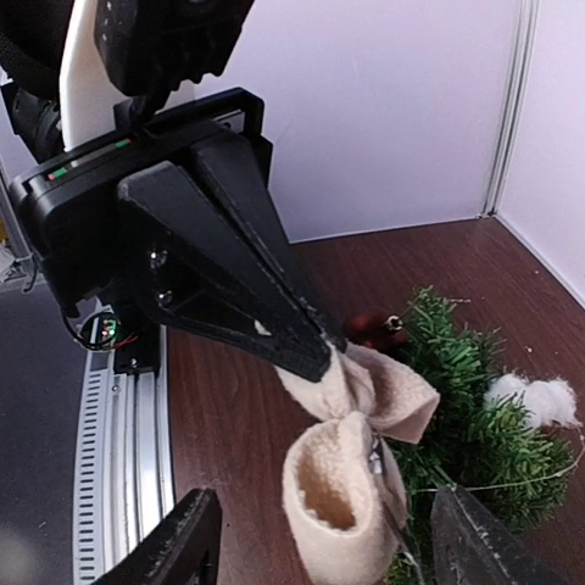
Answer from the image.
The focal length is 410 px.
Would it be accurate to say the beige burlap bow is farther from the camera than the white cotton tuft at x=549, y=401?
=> No
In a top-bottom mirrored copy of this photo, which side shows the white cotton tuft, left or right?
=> Right
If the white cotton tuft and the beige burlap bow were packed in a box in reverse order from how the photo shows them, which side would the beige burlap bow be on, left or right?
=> Right
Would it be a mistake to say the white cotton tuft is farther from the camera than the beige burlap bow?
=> No
